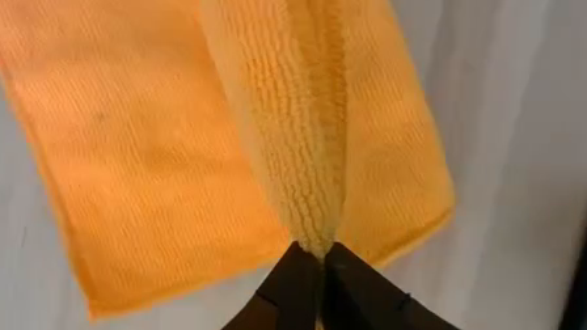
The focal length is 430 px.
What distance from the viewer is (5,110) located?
0.601ft

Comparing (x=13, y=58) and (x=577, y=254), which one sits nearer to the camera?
(x=13, y=58)

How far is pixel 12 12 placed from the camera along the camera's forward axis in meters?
0.17

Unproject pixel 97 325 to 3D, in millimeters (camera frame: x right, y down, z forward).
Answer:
(-90, 74, 188)

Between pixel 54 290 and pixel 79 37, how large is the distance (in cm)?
11.2

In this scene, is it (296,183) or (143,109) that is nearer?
(296,183)

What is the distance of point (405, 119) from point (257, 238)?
82 millimetres

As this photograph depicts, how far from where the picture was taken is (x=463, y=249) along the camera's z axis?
0.20 m

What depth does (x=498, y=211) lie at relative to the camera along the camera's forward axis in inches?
7.69

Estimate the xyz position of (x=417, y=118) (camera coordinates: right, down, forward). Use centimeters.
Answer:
(5.3, -2.0, 18.5)

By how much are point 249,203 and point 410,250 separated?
3.01 inches

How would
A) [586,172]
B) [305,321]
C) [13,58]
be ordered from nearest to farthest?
1. [305,321]
2. [13,58]
3. [586,172]

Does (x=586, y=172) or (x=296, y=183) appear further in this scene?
(x=586, y=172)

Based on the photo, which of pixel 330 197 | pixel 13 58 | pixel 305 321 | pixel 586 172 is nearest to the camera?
pixel 305 321

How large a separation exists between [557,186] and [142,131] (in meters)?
0.19

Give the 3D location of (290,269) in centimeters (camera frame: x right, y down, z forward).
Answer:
(-0.1, 2.2, 8.8)

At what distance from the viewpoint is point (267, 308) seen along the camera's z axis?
0.228 feet

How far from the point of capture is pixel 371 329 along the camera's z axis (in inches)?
2.51

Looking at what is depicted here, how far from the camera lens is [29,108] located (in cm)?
17.5

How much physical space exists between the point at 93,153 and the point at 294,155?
0.11m

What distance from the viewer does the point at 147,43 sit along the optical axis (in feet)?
0.59

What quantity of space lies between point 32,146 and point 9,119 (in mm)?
20

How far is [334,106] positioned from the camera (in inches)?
4.47
